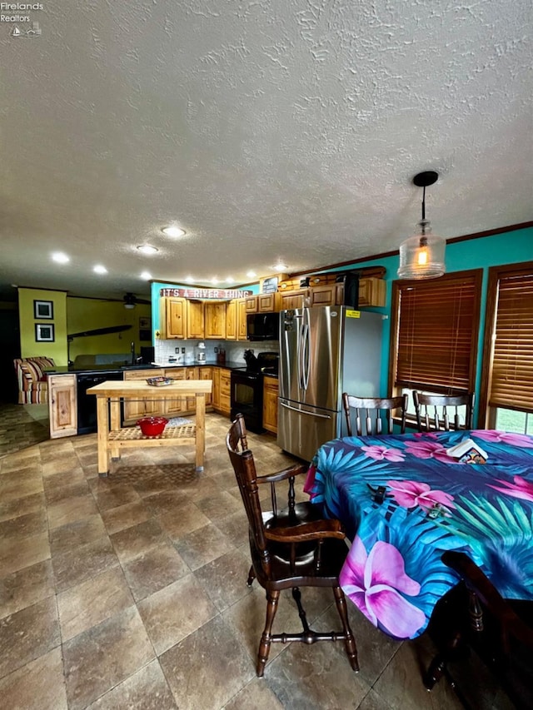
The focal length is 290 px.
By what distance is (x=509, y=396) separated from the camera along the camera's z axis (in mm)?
2578

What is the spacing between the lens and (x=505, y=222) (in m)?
2.45

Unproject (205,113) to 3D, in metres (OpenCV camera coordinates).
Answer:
(-0.27, -1.08, 1.28)

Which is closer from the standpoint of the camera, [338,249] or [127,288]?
[338,249]

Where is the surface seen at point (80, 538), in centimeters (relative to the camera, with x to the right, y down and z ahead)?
(-134, 132, 205)

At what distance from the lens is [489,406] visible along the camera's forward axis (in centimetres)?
270

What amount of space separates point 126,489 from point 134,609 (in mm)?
1362

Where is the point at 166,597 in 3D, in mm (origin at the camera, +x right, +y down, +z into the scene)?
(-557, 1356, 1600)

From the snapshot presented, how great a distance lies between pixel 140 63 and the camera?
1039 mm

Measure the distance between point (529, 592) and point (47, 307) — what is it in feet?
27.4

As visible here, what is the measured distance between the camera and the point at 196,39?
0.95 m

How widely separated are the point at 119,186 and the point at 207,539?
2539 mm

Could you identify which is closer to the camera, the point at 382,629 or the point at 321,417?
the point at 382,629

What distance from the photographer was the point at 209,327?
18.7ft

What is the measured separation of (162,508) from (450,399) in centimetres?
251

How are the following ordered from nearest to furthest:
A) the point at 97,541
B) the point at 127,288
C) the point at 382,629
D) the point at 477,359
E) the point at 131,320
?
the point at 382,629, the point at 97,541, the point at 477,359, the point at 127,288, the point at 131,320

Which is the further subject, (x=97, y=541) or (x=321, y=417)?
(x=321, y=417)

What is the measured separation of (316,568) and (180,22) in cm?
206

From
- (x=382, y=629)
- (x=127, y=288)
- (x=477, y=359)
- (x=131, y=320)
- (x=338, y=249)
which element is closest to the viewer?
(x=382, y=629)

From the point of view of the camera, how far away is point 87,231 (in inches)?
110

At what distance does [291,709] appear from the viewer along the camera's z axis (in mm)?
1116

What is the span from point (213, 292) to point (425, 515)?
16.2 ft

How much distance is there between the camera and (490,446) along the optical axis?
175 centimetres
